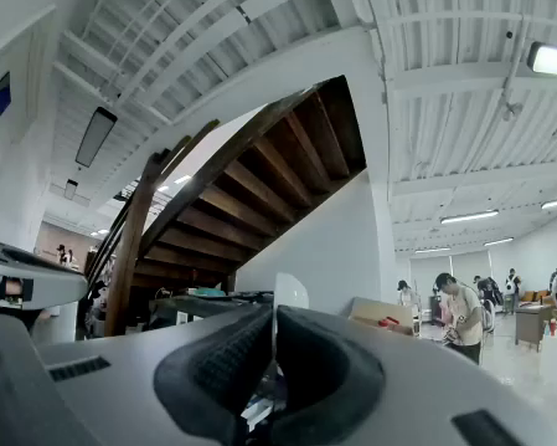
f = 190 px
Q1. the spot at pixel <220, 95> or the spot at pixel <304, 227> nearer to camera
A1. The spot at pixel <220, 95>

Q2. Estimate the camera's range to the spot at pixel <266, 252>. Answer in cm.
A2. 227 cm

Q3. Which is at less depth: the spot at pixel <242, 224> or the spot at pixel <210, 300>?
A3. The spot at pixel <210, 300>

Q4. please estimate depth for the spot at pixel <196, 108>
Answer in cm.
A4. 117 cm

Q5. Estimate how far from the lens the spot at pixel <227, 306> is. Answer in cm.
A5. 94 cm

Q6. Please estimate how far the spot at pixel <210, 300> lies from the spot at pixel <266, 252>. Answer in cm.
A6. 128 cm

